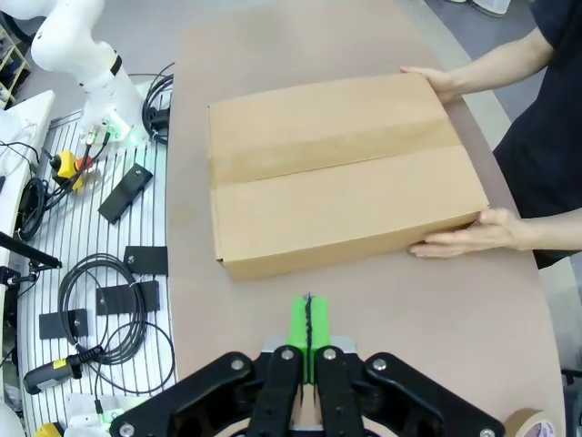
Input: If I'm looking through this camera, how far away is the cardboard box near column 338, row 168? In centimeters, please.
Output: Roughly 40.1 centimeters
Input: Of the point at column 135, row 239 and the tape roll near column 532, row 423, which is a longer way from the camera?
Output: The point at column 135, row 239
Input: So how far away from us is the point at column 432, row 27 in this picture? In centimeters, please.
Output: Roughly 197.6 centimeters
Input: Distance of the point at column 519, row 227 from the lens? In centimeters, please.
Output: Roughly 37.5 centimeters
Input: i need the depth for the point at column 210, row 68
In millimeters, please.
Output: Roughly 630 millimeters
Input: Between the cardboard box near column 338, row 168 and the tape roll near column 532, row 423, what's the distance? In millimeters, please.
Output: Roughly 465 millimeters
